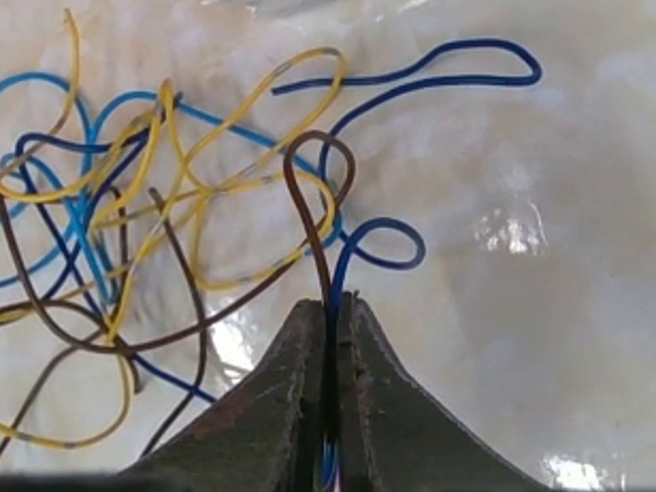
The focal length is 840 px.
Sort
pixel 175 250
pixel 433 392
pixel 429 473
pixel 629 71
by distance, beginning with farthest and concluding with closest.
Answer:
pixel 175 250, pixel 433 392, pixel 629 71, pixel 429 473

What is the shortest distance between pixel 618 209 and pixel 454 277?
41 mm

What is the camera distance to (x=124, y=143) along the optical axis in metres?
0.236

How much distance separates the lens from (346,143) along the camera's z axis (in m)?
0.210

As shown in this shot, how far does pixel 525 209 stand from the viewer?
0.632 ft

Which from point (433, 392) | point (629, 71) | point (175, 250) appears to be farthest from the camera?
point (175, 250)

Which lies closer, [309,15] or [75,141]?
[309,15]

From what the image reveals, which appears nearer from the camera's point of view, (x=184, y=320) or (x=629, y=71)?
(x=629, y=71)

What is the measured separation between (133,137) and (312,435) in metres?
0.161

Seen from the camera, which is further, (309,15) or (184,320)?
(184,320)

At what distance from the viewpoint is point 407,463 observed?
0.080 m

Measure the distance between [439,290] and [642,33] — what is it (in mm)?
75

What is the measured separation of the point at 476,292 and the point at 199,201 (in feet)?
0.260

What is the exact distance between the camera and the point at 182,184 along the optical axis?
0.230 m

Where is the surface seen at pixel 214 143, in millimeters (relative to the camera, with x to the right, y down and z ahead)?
(-30, -28, 225)

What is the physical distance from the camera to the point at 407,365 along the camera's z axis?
206 mm

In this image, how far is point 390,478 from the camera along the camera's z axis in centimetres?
7.5

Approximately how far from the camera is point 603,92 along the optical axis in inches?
7.24

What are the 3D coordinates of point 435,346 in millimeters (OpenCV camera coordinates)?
(26, 24, 203)

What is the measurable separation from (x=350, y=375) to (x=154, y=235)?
0.455 feet

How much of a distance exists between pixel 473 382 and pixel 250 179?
3.05 inches

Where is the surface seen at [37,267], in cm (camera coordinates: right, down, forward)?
(-8.6, 0.6, 25.2)

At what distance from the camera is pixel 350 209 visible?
0.690ft
